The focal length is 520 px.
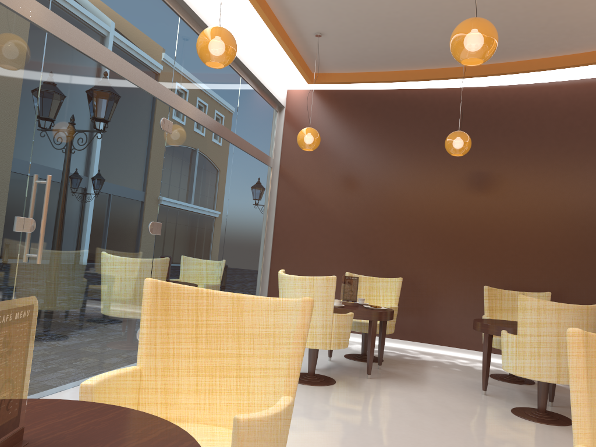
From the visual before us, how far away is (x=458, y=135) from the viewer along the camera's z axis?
5.89m

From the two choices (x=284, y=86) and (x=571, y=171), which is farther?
(x=284, y=86)

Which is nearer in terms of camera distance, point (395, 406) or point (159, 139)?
point (395, 406)

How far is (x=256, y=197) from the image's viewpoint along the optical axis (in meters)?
7.54

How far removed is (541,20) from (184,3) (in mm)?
3858

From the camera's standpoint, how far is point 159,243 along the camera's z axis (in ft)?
16.4

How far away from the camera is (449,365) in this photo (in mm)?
6306

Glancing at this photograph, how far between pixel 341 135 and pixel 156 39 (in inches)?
150

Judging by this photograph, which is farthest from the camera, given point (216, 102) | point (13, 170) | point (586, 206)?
point (586, 206)

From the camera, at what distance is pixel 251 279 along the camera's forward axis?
757cm

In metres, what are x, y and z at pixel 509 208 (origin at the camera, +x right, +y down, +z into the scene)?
(2.88, -0.20, 7.02)

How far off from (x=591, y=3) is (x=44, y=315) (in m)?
5.81

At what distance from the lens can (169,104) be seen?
16.4 feet

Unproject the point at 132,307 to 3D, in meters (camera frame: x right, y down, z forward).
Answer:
(-1.49, 0.76, 4.66)

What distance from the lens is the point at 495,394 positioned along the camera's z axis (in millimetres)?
5031

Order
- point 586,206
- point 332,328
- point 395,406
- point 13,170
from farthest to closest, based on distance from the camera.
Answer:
point 586,206
point 332,328
point 395,406
point 13,170

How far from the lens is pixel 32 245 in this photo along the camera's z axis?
11.4 ft

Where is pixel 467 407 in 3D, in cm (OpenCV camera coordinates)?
(146, 158, 444)

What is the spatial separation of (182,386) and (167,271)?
325 cm

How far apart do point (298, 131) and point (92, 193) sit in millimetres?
4608

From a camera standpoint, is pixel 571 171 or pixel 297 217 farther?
pixel 297 217

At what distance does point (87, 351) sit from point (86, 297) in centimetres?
44

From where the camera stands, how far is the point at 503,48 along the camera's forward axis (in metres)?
6.49
